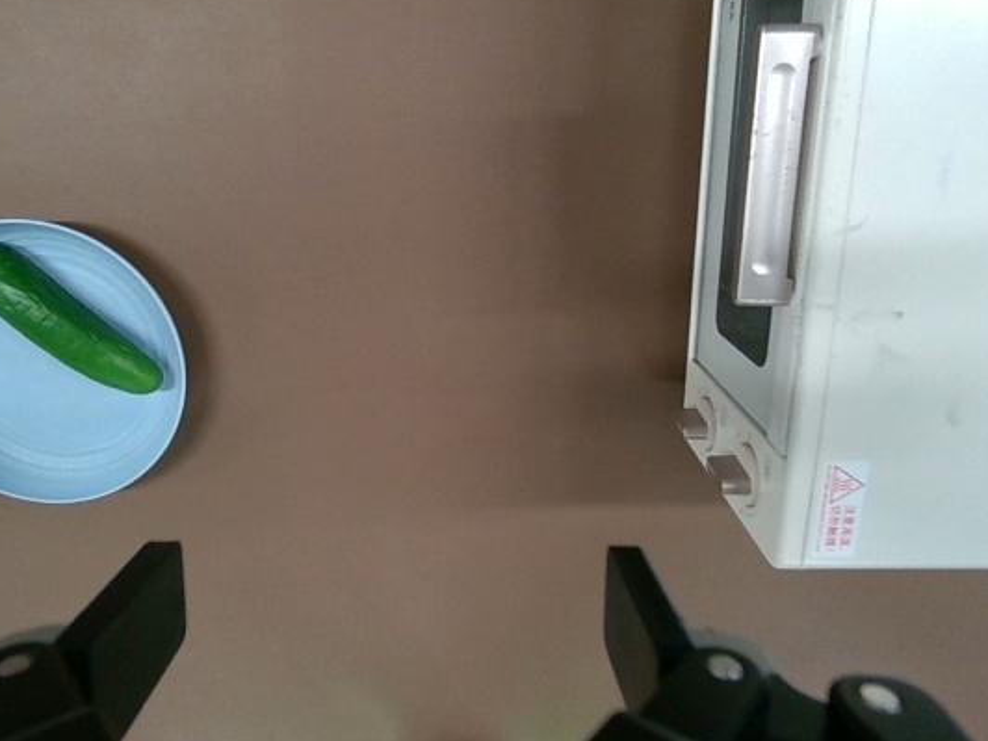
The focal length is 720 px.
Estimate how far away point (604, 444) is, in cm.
58.5
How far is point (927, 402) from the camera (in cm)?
35.3
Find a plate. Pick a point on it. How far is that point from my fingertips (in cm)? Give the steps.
Where the fingertips would meet: at (409, 546), depth ≈ 15.5 cm
Plate: at (19, 420), depth ≈ 56.6 cm
Ahead = object depth - fingertip depth = 56.6 - 15.5 = 41.1 cm
Right of the fingertips ≈ -33.7 cm
Down from the fingertips ≈ 4.3 cm
Straight-line distance = √(ahead² + right² + down²) = √(41.1² + (-33.7)² + 4.3²) = 53.3 cm
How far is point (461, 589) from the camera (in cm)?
61.5
